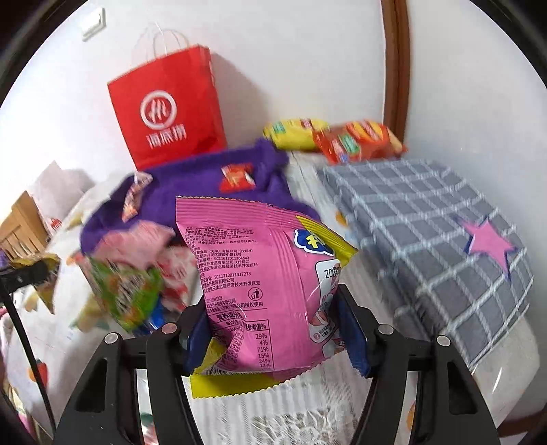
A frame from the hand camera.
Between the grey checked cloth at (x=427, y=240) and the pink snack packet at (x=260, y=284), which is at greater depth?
grey checked cloth
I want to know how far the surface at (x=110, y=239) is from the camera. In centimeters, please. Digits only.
21.0
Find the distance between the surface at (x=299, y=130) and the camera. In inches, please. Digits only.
16.8
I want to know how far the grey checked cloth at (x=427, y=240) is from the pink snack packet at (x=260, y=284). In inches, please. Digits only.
7.6
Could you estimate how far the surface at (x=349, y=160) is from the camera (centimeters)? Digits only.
34.5
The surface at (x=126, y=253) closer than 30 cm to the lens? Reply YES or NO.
YES
